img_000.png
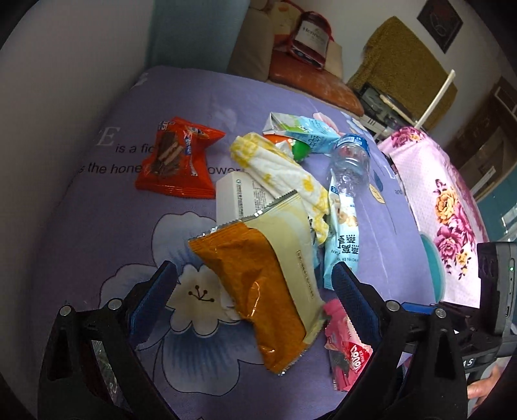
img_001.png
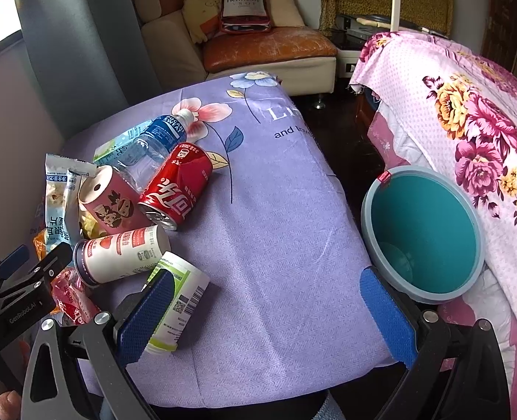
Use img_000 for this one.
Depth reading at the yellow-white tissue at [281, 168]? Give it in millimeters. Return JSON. {"value_mm": 174}
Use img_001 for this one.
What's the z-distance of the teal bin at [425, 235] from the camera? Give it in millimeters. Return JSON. {"value_mm": 387}
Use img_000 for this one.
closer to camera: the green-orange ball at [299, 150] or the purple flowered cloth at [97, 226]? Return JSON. {"value": "purple flowered cloth"}
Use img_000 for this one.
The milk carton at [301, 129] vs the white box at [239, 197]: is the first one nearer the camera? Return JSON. {"value": false}
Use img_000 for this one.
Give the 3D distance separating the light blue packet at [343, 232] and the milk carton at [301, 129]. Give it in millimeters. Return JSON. {"value_mm": 154}
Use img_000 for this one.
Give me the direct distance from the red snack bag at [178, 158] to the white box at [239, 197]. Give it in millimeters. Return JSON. {"value_mm": 71}
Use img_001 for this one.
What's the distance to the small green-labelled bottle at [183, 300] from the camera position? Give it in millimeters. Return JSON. {"value_mm": 171}
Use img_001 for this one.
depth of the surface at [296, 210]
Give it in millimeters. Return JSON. {"value_mm": 247}
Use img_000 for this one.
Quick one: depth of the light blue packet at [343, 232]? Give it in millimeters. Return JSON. {"value_mm": 195}
